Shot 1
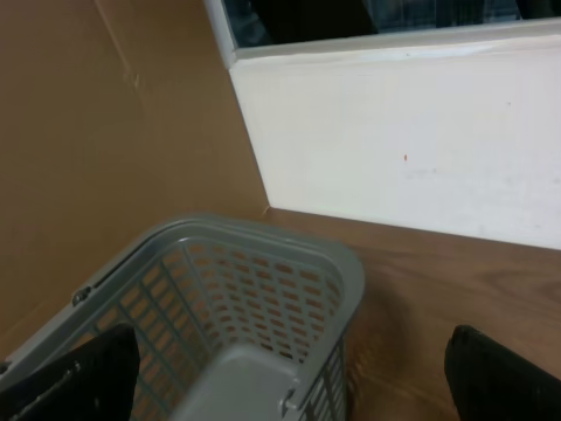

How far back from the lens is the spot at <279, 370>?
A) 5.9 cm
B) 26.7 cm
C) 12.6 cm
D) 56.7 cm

D) 56.7 cm

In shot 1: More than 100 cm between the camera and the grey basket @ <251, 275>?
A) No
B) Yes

A) No

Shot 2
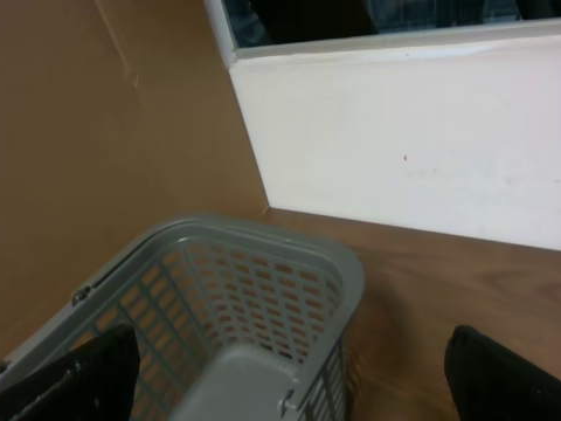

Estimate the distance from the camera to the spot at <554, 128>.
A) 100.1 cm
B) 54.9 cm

B) 54.9 cm

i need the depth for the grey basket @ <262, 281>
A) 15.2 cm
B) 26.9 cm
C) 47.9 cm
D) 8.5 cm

C) 47.9 cm

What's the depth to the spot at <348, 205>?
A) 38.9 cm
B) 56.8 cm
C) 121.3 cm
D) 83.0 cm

D) 83.0 cm

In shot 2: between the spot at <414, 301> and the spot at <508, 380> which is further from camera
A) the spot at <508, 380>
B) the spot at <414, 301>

B) the spot at <414, 301>

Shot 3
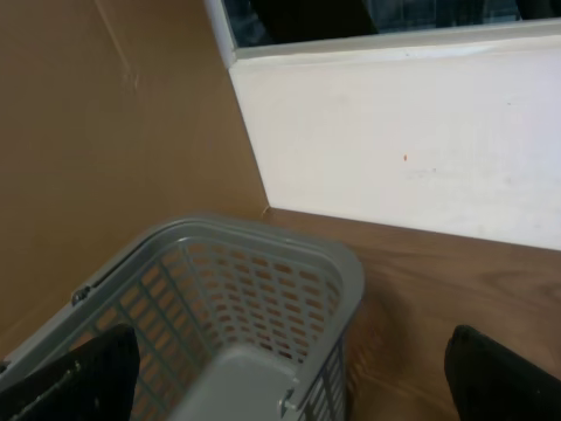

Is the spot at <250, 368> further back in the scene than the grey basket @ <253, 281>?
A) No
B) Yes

B) Yes

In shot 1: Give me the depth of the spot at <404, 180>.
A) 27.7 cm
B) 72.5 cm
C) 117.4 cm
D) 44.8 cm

B) 72.5 cm

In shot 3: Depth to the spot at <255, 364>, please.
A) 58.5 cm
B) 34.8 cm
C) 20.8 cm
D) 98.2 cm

A) 58.5 cm

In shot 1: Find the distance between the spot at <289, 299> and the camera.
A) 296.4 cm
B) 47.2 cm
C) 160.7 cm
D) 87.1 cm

B) 47.2 cm

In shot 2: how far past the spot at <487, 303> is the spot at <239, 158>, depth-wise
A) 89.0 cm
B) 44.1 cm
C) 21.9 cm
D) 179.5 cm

C) 21.9 cm

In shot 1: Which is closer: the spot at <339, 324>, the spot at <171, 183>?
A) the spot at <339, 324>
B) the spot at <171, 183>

A) the spot at <339, 324>

